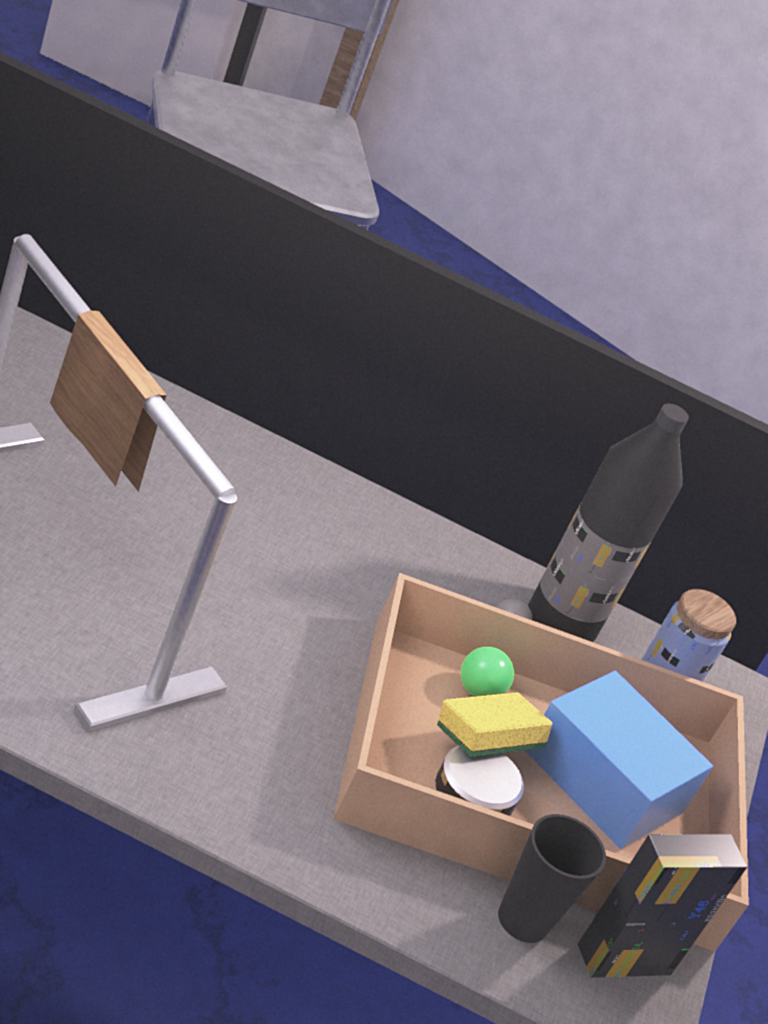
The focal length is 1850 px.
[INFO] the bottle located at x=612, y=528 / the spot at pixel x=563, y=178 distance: 2.55 m
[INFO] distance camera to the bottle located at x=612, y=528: 2.00 m
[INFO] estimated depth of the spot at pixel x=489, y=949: 1.73 m
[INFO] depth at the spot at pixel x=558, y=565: 2.07 m
